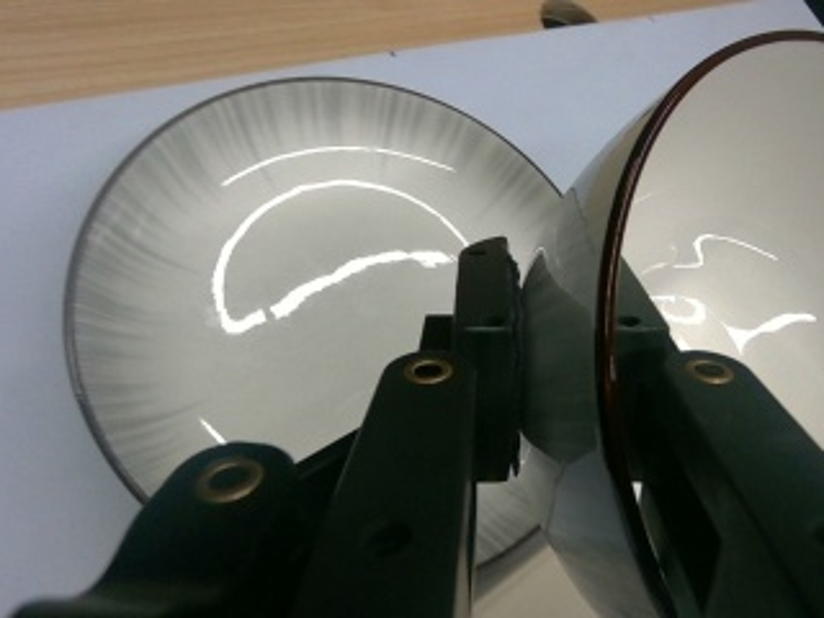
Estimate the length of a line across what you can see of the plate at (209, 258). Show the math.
True size ≈ 16.4 cm
Opposite edges: (90, 427), (445, 109)
Size in pixels = √((445 - 90)² + (427 - 109)²) = 477 px
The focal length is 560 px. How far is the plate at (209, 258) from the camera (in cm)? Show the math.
Distance from the camera = focal length · true size / size in pixels = 560 · 16.4 / 477 = 19.3 cm
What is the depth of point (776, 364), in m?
0.147
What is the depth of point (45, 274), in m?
0.182
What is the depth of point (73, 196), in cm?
19.4
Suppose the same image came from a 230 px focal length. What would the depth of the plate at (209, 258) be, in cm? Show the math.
Distance from the camera = focal length · true size / size in pixels = 230 · 16.4 / 477 = 7.9 cm
